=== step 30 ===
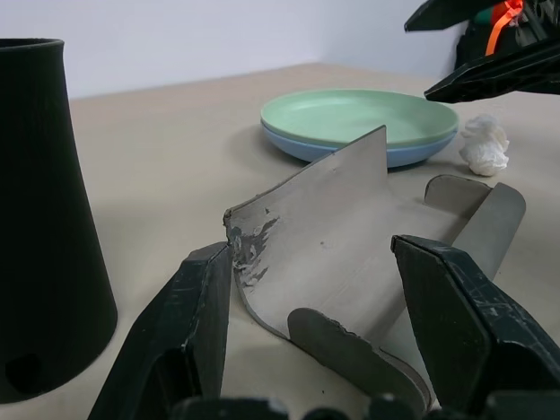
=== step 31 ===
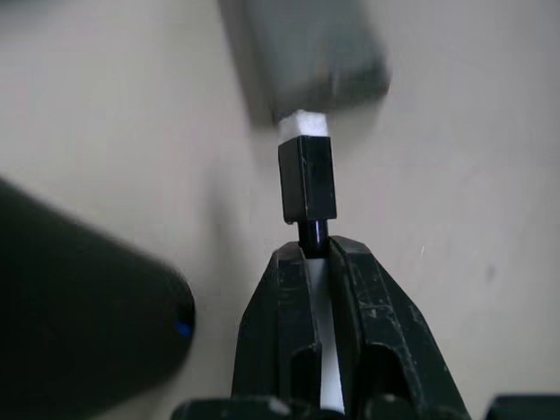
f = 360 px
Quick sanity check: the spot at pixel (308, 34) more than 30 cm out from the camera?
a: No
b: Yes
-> a
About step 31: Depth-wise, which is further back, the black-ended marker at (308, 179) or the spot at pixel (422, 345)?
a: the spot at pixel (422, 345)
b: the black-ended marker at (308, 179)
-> b
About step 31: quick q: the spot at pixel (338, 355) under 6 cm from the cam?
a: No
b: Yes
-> a
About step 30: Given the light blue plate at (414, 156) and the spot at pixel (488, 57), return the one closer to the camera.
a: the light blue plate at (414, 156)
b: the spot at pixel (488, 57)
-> b
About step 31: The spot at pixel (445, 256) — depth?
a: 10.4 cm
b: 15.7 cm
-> b
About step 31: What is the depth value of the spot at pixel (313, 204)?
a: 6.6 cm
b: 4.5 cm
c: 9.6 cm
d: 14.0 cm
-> c
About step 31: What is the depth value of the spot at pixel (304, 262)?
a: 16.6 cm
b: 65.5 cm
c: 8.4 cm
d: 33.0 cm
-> c
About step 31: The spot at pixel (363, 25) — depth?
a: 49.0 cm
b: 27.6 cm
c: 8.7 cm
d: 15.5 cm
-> d
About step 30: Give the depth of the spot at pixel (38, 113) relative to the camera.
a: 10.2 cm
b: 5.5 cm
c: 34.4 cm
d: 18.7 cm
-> a
